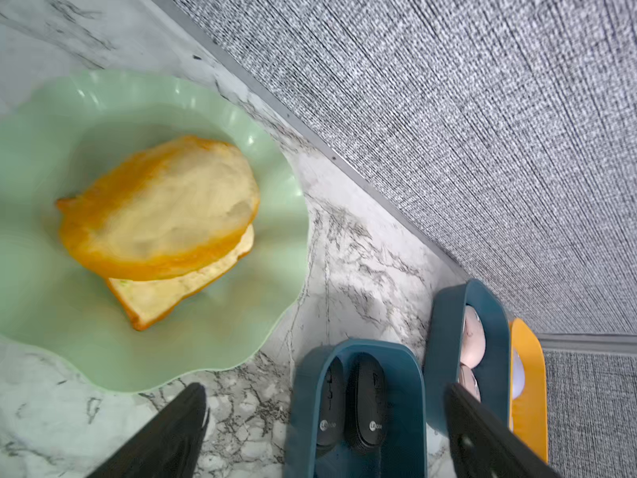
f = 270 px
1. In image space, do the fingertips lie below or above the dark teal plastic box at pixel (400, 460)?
above
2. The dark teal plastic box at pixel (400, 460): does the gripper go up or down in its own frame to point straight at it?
down
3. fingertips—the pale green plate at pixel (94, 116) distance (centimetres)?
about 23.6 cm
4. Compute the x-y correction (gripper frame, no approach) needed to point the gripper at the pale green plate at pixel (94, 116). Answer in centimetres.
left by 16.4 cm; up by 7.7 cm
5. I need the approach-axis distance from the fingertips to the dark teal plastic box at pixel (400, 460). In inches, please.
about 4.3 in
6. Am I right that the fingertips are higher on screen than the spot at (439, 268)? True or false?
false
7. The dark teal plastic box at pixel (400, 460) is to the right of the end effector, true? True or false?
true
